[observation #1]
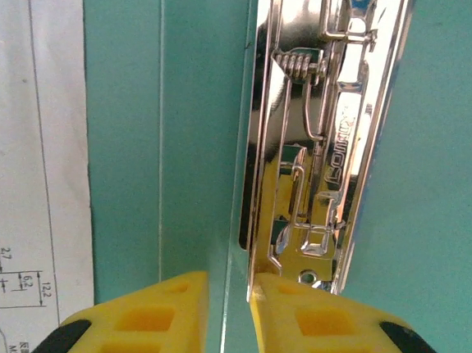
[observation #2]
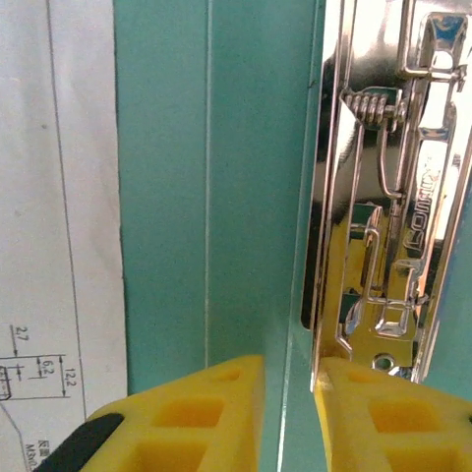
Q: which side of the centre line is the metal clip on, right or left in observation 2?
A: right
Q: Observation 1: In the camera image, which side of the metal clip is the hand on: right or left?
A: left
